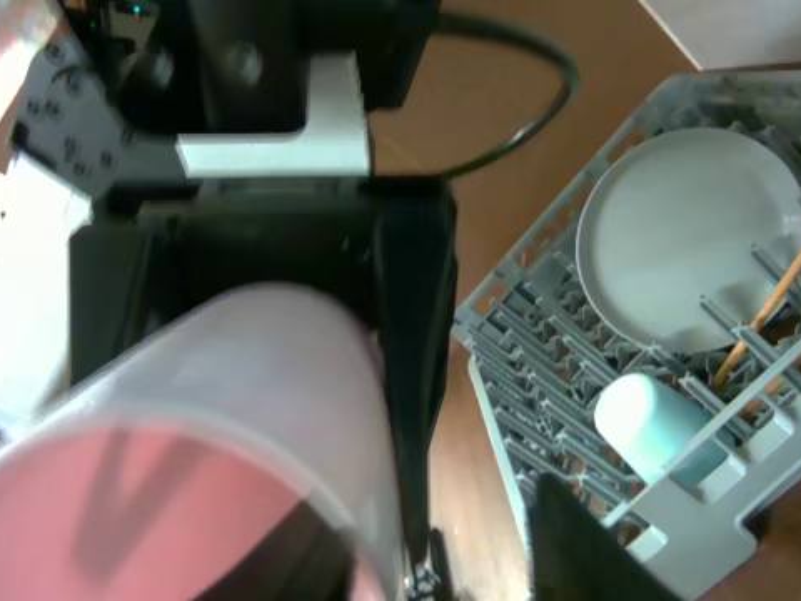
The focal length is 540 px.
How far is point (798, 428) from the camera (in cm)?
34.1
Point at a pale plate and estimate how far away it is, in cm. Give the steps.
Pixel: (695, 199)
Edges: (619, 333), (750, 139)
Size in the image = √((750 - 619)² + (333 - 139)²) = 234 px
Actual size ≈ 18.8 cm
Depth = focal length × actual size / size in the image = 540 × 18.8 / 234 = 43.4 cm
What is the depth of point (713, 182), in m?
0.451
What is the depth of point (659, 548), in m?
0.367
